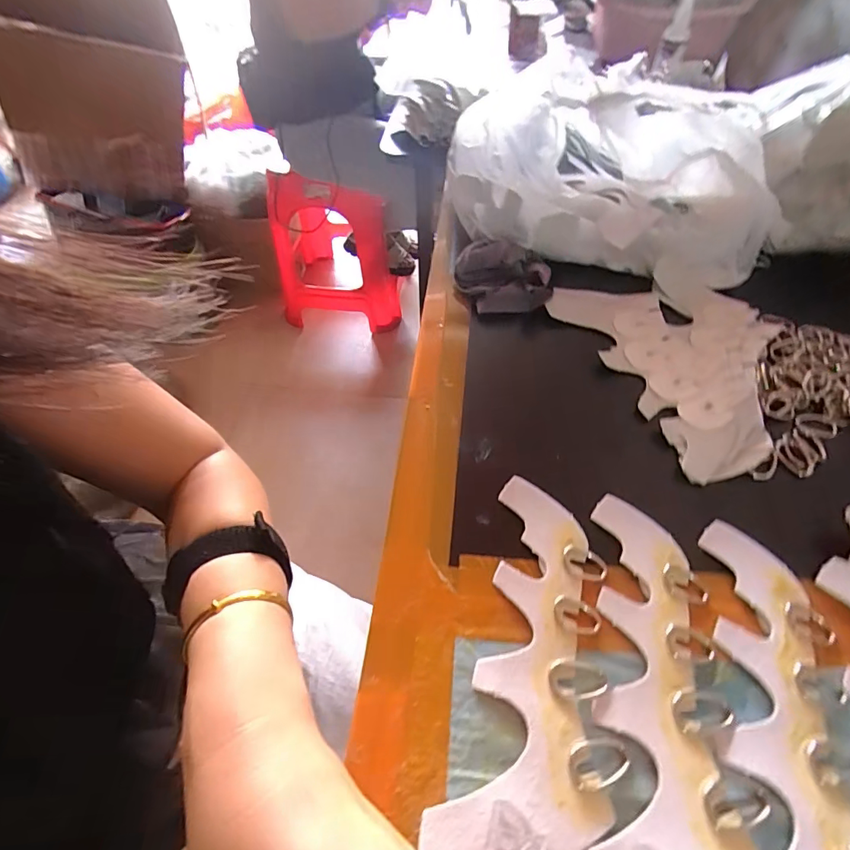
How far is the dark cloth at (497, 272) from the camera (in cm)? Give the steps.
Edges: (453, 277), (551, 277)
Real size ~ 9.6 cm
Size in the image = 551 - 453 = 98 px
Focal length ~ 450 px
Distance = focal length * real size / size in the image = 450 * 9.6 / 98 = 44.1 cm
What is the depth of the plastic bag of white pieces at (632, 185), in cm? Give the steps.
Edges: (450, 148), (779, 206)
Real size ~ 35.6 cm
Size in the image = sqrt((779 - 450)**2 + (206 - 148)**2) = 334 px
Distance = focal length * real size / size in the image = 450 * 35.6 / 334 = 48.0 cm
